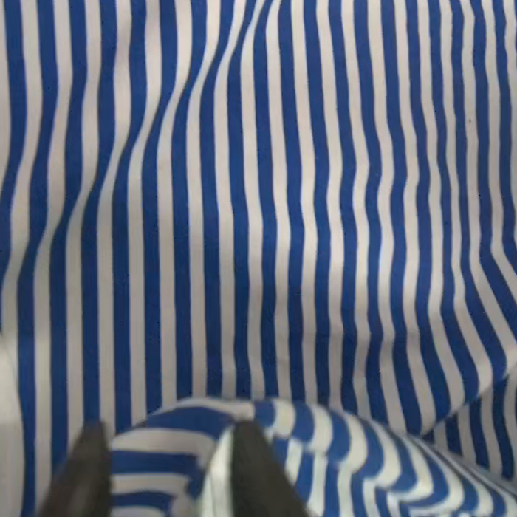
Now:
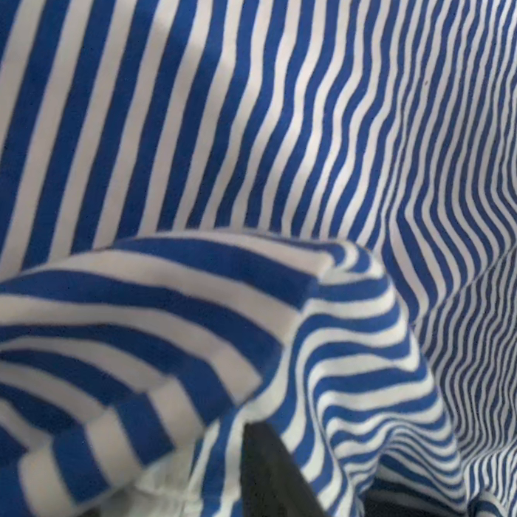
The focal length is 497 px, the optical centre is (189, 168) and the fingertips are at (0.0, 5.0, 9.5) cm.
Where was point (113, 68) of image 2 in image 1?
[139, 264]
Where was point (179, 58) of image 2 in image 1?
[187, 234]
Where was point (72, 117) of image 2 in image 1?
[120, 313]
